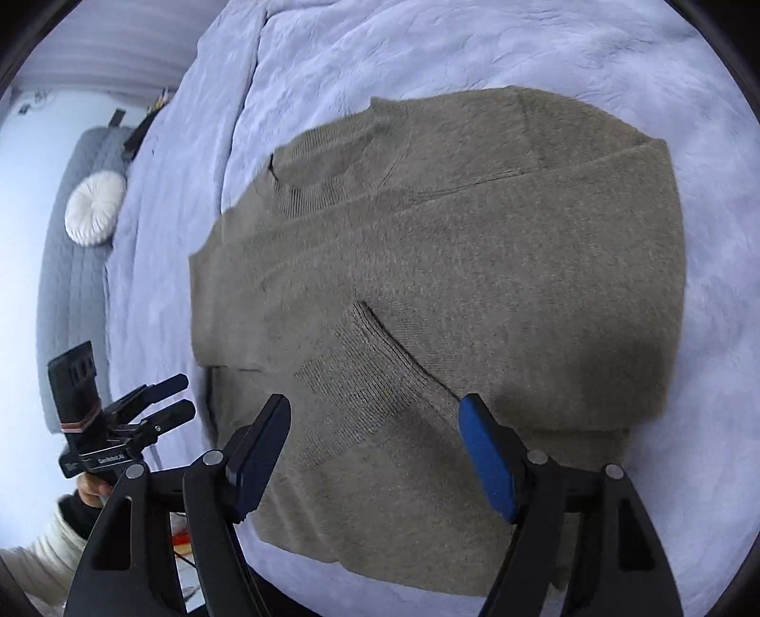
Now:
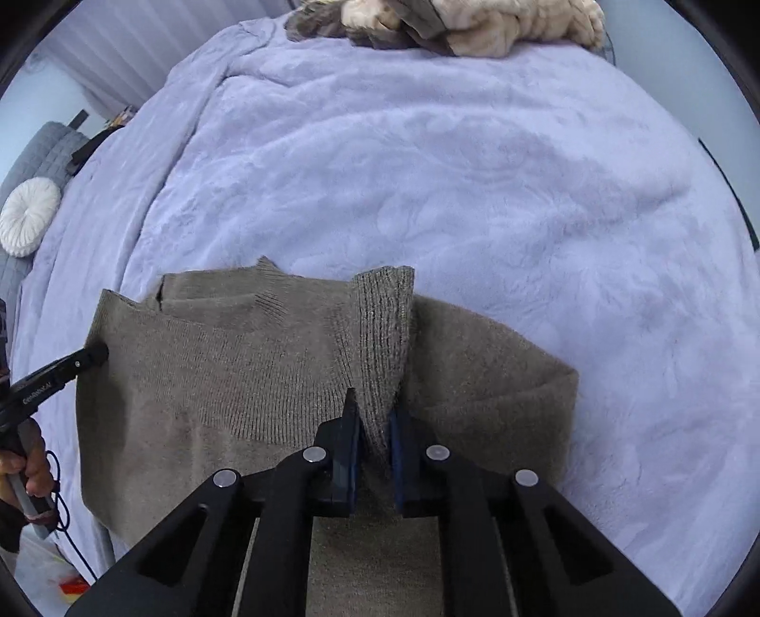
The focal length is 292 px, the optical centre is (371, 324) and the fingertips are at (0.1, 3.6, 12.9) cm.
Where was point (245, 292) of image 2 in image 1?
[362, 128]
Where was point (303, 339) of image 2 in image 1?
[428, 139]
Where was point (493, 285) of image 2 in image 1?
[573, 79]
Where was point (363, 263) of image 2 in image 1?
[464, 82]
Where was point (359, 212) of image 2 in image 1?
[449, 51]
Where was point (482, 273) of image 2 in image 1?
[562, 72]
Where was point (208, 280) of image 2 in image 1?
[322, 133]
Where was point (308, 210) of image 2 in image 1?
[403, 59]
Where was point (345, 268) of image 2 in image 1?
[450, 88]
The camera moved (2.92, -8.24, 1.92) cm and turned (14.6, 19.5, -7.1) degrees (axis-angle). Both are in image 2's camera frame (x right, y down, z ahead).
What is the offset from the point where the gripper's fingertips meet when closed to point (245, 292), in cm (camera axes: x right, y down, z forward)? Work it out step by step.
Same point in image 1: (362, 128)
Lens distortion: too large to triangulate
Depth by eye ≈ 18.2 cm
Right of the camera ≈ -8.4 cm
Down from the camera ≈ -2.1 cm
From the fingertips = (right, down, depth) - fingertips = (-8.4, -2.1, 18.2) - (0.1, 3.6, 12.9) = (-8.5, -5.7, 5.3) cm
Between the fingers? no
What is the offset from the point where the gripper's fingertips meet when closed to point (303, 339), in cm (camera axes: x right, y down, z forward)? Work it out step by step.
Same point in image 1: (428, 139)
Lens distortion: too large to triangulate
Depth by eye ≈ 16.3 cm
Right of the camera = (x - centre x) * depth / focal length = (303 - 371) * 16.3 / 292 = -3.8 cm
Down from the camera = (y - centre y) * depth / focal length = (339 - 324) * 16.3 / 292 = 0.8 cm
From the fingertips = (right, down, depth) - fingertips = (-3.8, 0.8, 16.3) - (0.1, 3.6, 12.9) = (-3.9, -2.8, 3.4) cm
Between the fingers? no
